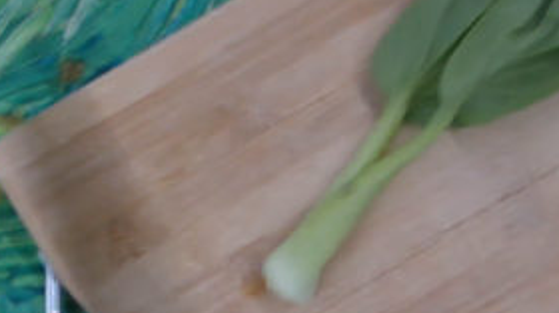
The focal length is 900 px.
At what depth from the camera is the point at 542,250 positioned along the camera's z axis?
390 mm

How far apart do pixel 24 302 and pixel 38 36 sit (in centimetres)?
12.4

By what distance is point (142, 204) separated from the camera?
1.366ft

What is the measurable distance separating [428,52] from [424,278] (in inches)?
3.92

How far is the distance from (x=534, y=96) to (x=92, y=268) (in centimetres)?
21.2

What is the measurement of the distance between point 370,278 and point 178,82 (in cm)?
12.2

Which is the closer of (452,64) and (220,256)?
(452,64)

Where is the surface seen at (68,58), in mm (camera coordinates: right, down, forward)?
(-96, -44, 438)

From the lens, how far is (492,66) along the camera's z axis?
0.37 m

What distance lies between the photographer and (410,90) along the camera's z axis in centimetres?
39.1

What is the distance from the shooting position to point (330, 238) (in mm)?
394

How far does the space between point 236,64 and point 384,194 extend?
88 millimetres

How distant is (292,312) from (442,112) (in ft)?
0.37

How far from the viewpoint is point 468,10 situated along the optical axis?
38.2 cm

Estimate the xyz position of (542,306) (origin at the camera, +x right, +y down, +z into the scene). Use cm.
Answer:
(11.7, 6.7, 39.0)

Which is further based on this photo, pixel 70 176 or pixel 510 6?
pixel 70 176

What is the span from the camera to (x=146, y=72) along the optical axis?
418 millimetres

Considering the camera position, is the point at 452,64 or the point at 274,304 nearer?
the point at 452,64

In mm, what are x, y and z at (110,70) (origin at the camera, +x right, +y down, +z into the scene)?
(-77, -39, 435)

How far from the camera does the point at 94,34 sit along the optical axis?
0.44 m

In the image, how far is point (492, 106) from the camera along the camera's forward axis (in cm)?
38.3
